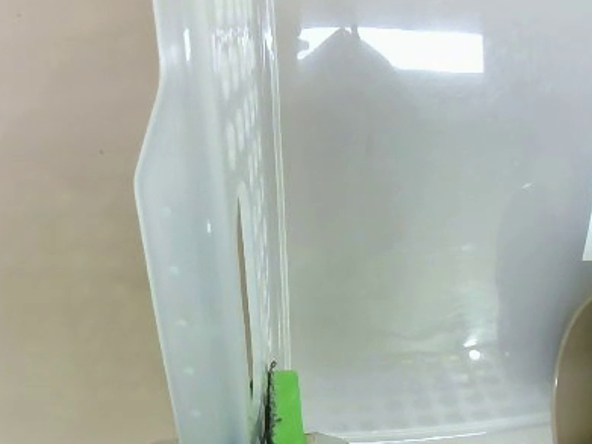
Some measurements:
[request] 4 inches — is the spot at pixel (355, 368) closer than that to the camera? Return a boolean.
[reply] False
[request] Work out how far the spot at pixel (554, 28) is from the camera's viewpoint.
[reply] Around 6.2 inches
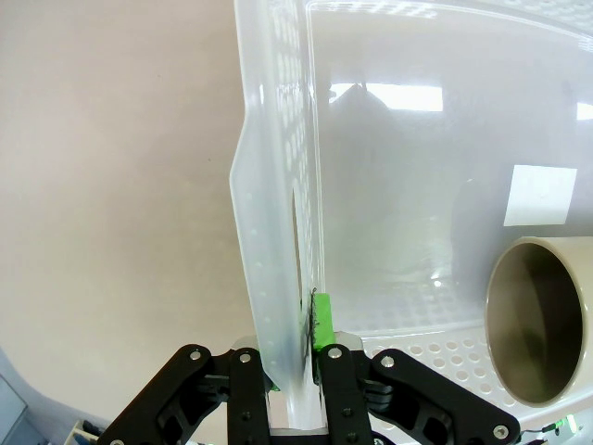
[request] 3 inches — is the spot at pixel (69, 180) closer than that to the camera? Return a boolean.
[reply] False
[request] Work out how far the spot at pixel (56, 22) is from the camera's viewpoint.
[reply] Around 5.5 inches
